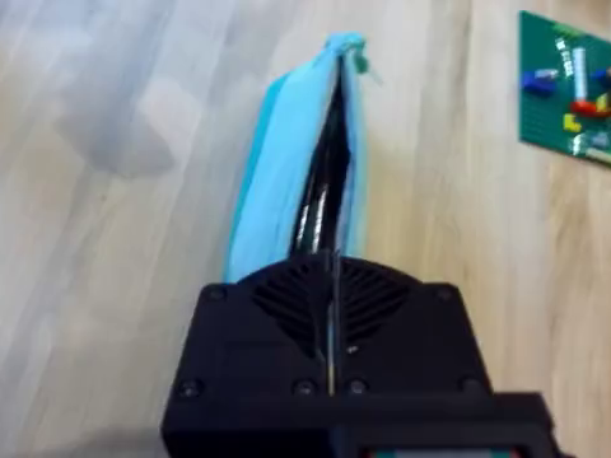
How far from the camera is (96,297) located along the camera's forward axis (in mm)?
311

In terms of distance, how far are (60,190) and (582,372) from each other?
42.5cm

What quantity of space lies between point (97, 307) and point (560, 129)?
43.4cm

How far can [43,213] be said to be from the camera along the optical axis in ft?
1.049

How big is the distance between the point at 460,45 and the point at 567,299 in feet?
0.859

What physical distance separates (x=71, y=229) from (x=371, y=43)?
29.8 cm

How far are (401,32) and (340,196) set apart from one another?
27.5cm

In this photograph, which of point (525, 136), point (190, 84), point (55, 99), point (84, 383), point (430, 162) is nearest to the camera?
point (84, 383)

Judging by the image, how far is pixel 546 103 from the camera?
1.474ft

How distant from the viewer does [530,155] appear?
0.431m

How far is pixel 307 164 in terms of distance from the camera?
241 millimetres

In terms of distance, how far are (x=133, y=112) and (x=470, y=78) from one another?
0.308 metres

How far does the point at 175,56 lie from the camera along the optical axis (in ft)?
1.241

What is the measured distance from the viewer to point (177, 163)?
351mm

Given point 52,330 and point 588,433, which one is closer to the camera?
point 52,330

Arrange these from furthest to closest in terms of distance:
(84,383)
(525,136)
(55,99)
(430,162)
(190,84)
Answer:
1. (525,136)
2. (430,162)
3. (190,84)
4. (55,99)
5. (84,383)

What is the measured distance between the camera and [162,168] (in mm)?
348

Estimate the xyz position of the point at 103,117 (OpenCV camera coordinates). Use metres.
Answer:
(-0.148, -0.082, 0.349)

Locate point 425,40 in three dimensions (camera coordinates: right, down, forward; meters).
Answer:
(0.117, -0.184, 0.445)

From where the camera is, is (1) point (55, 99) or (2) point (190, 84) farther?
(2) point (190, 84)

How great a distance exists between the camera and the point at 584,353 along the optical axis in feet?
1.253

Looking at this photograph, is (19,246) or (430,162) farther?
(430,162)

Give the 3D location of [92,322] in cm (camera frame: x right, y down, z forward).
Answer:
(-13.6, 6.0, 30.6)
